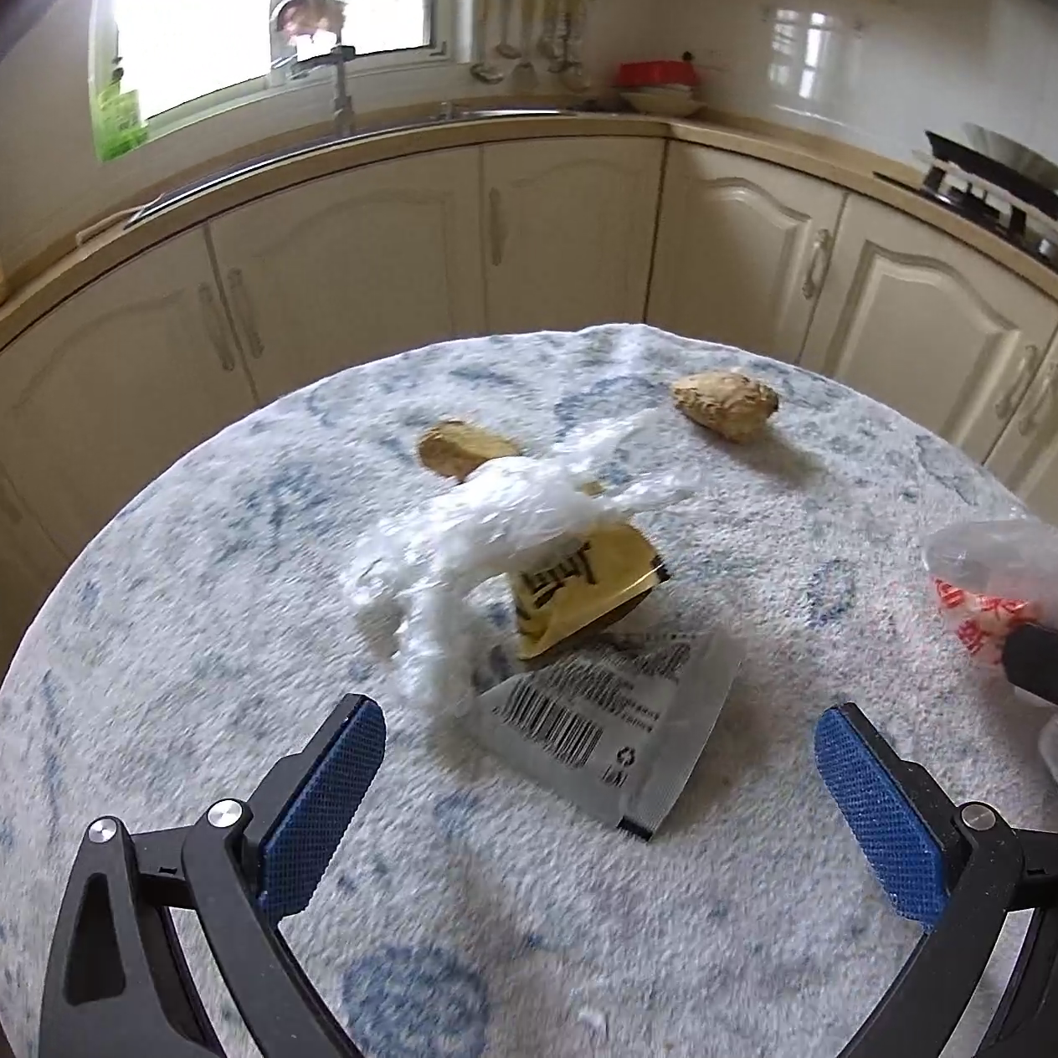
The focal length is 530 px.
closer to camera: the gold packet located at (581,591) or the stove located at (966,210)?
The gold packet
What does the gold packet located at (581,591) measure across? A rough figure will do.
About 1 inch
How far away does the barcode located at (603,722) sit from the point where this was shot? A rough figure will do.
About 5 inches
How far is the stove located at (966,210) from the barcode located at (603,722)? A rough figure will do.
About 37 inches
